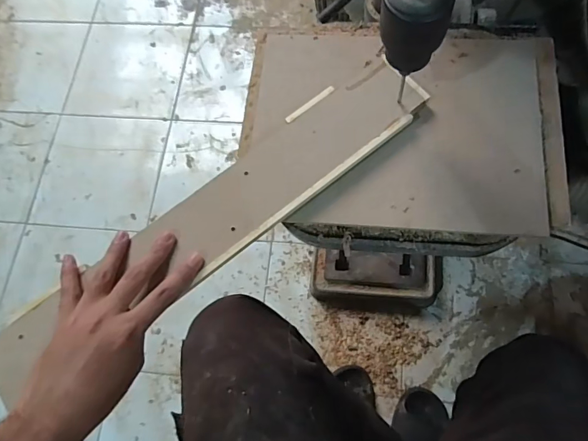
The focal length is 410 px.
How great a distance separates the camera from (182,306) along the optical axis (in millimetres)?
918

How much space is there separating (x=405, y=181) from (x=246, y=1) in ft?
3.306

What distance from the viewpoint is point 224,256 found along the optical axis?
0.364 m

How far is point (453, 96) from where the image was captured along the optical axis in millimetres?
393

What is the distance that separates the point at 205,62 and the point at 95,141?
0.350 m

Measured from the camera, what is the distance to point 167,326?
91.2 centimetres

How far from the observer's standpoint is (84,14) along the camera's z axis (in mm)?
1219

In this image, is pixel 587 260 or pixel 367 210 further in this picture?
pixel 587 260

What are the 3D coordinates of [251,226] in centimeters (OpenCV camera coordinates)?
(-3.8, 0.6, 37.1)

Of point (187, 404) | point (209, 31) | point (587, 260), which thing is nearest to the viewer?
point (187, 404)

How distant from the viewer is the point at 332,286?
0.839m

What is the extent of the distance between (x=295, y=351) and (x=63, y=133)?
0.920 metres

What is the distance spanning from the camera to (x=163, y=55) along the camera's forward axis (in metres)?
1.148

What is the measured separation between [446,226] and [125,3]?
4.061ft

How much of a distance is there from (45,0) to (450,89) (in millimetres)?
1340

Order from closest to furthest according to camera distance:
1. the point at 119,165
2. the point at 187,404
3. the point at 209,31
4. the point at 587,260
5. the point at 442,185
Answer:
the point at 442,185
the point at 187,404
the point at 587,260
the point at 119,165
the point at 209,31

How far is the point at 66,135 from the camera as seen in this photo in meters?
1.103

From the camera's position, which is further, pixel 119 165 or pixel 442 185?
pixel 119 165

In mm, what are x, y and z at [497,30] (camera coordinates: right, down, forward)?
(306, -284, 590)

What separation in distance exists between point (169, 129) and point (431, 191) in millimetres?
853

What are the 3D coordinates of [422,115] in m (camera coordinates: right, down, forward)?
(0.127, -0.103, 0.392)

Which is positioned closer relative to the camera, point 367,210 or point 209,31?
point 367,210

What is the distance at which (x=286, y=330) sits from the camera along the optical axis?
0.550m
